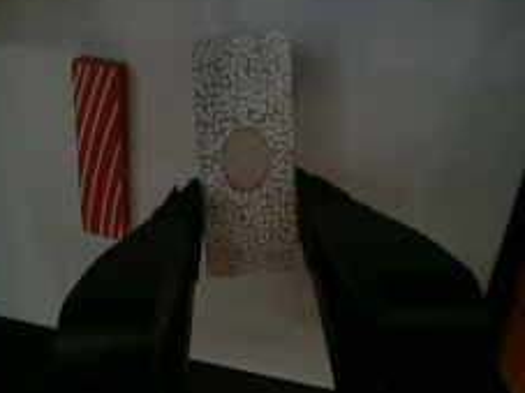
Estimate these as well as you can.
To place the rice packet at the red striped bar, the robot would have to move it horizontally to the left in the image.
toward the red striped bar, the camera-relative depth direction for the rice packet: farther
